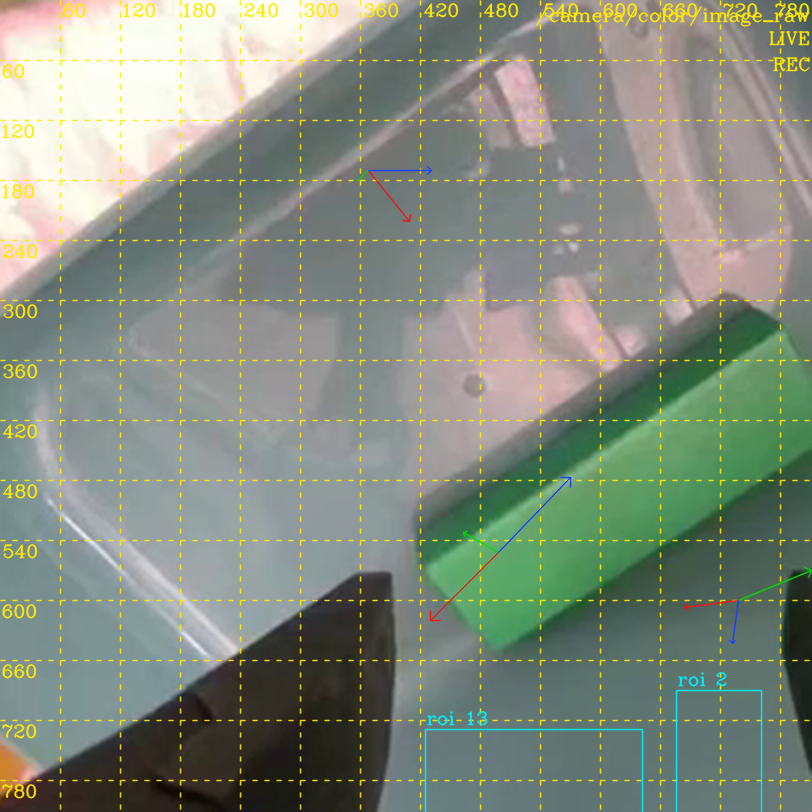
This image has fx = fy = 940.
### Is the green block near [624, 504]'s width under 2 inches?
Yes

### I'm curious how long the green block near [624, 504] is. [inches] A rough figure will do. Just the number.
4

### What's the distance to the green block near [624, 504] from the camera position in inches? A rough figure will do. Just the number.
8

